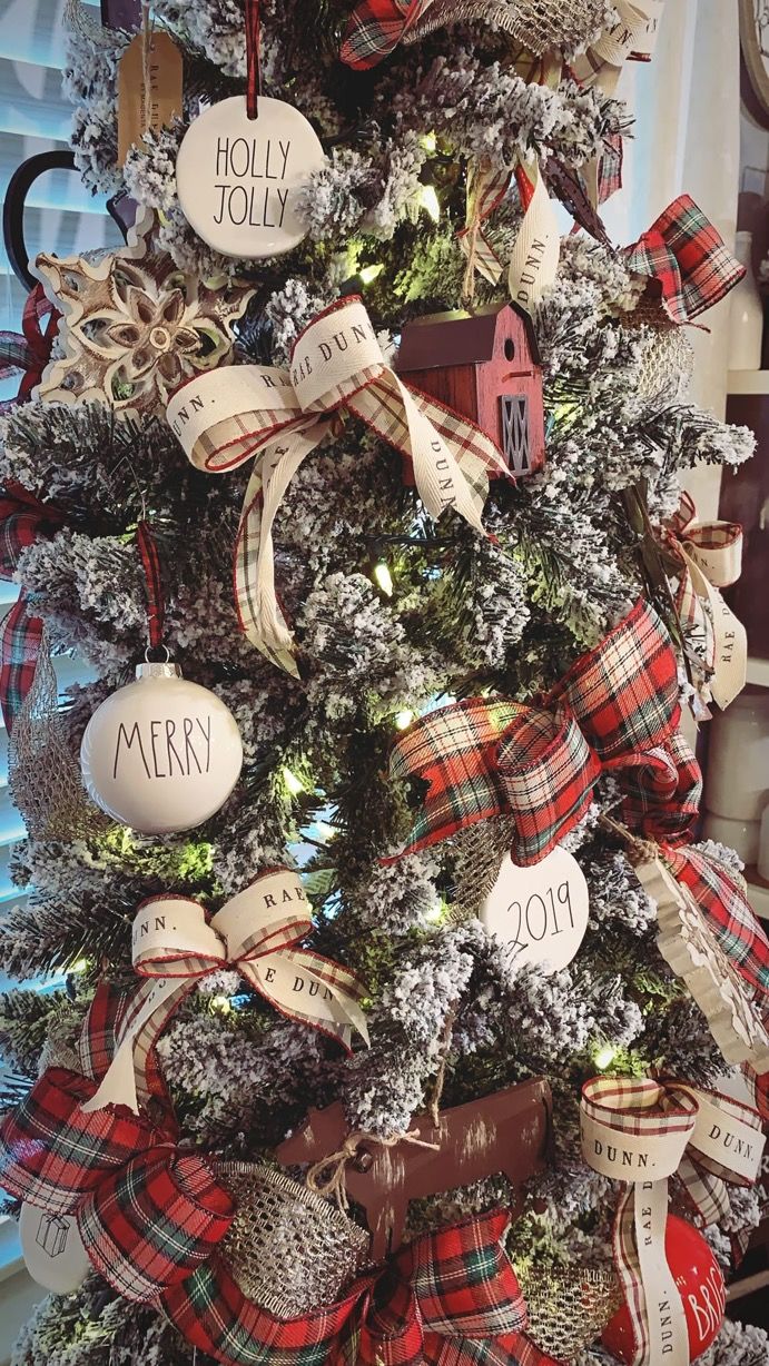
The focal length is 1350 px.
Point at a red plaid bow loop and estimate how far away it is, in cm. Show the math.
Location: (560, 749)
Edges: (394, 776), (678, 713)
Size in pixels = √((678 − 394)² + (776 − 713)²) = 291 px
Actual size ≈ 17.1 cm
Depth = focal length × actual size / size in pixels = 1350 × 17.1 / 291 = 79.3 cm
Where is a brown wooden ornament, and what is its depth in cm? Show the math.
Location: (433, 1168)
Edges: (286, 1166), (548, 1130)
Size in pixels = √((548 − 286)² + (1166 − 1130)²) = 264 px
Actual size ≈ 17.1 cm
Depth = focal length × actual size / size in pixels = 1350 × 17.1 / 264 = 87.4 cm
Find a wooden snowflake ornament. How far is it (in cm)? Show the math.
Location: (134, 324)
Edges: (49, 363), (252, 294)
Size in pixels = √((252 − 49)² + (363 − 294)²) = 214 px
Actual size ≈ 12.3 cm
Depth = focal length × actual size / size in pixels = 1350 × 12.3 / 214 = 77.6 cm
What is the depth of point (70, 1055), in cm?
89.8
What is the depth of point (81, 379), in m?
0.772
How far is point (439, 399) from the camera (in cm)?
78.6
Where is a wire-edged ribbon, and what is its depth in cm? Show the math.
Location: (299, 426)
Edges: (209, 473), (433, 399)
Size in pixels = √((433 − 209)² + (473 − 399)²) = 236 px
Actual size ≈ 12.9 cm
Depth = focal length × actual size / size in pixels = 1350 × 12.9 / 236 = 73.8 cm
